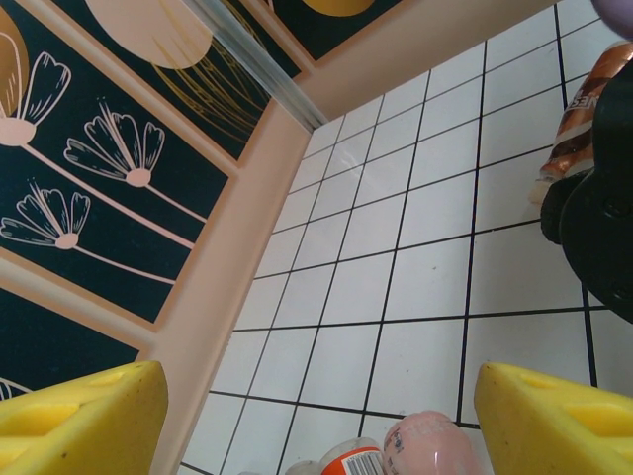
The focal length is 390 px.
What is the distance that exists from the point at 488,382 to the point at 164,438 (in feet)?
2.00

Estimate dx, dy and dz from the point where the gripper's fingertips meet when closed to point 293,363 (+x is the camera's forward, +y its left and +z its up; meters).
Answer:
(0.414, 0.029, -0.127)

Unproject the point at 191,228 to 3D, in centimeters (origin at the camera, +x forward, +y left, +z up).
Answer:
(68.0, 21.4, 2.0)

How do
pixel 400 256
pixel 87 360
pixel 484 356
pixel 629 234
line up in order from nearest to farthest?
1. pixel 629 234
2. pixel 484 356
3. pixel 400 256
4. pixel 87 360

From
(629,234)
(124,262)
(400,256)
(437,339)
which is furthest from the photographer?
(124,262)

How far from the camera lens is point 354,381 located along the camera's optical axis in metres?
0.43

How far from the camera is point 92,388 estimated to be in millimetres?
77

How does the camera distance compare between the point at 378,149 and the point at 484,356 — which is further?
the point at 378,149

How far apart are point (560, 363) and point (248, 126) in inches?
27.55

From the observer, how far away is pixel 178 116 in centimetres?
70.4

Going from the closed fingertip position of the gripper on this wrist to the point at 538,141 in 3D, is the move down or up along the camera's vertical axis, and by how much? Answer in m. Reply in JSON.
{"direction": "up", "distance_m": 0.147}

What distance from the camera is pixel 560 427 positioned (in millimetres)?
63

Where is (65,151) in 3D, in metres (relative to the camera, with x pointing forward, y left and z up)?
(0.560, 0.359, 0.127)

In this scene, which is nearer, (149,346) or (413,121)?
(149,346)

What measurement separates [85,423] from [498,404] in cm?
8.0

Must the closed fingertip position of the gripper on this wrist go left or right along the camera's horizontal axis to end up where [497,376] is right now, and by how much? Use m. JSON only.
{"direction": "right", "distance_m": 0.038}

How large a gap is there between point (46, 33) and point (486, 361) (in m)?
0.72

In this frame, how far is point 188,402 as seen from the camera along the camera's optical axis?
614mm

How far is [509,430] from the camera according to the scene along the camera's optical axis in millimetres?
79

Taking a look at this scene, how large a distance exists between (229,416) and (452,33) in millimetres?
733

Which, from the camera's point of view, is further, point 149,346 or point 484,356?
point 149,346

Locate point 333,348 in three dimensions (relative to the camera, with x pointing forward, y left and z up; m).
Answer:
(0.475, -0.023, -0.132)

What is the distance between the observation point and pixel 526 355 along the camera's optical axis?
0.32 meters

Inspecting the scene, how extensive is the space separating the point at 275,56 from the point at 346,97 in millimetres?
178

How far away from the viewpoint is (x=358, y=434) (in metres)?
0.39

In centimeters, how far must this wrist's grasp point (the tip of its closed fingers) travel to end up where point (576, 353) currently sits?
29.2

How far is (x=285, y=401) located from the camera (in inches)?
18.87
